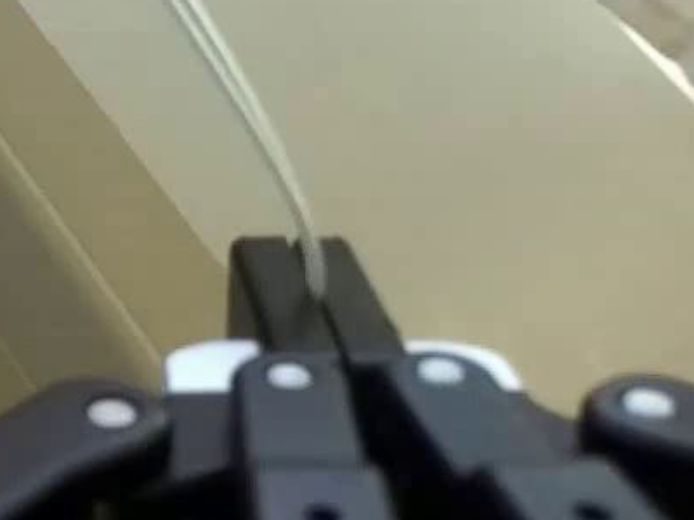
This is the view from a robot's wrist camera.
How far back from the lens is the spot at (14,118)?
451 millimetres.
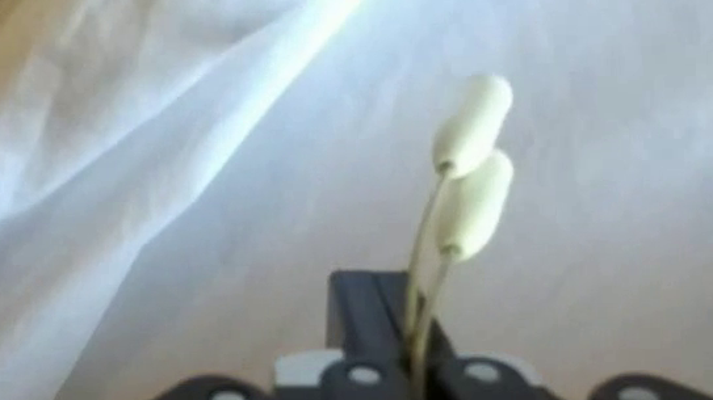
How far back from the lens is the spot at (565,70)?
228 millimetres.
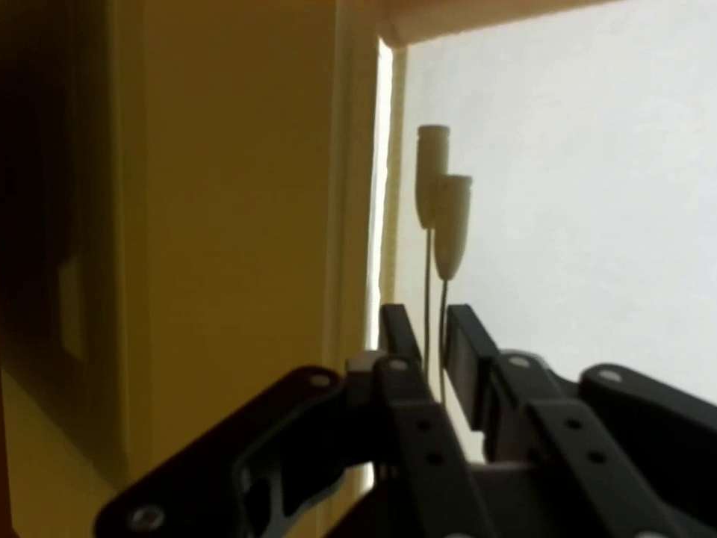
How far back from the lens is the spot at (200,178)?
287 millimetres.
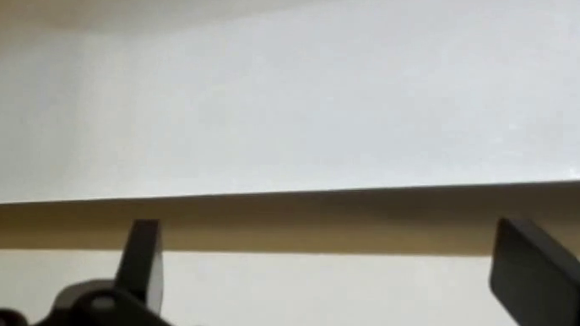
How far back from the lens is the spot at (376,321)?
213 millimetres.
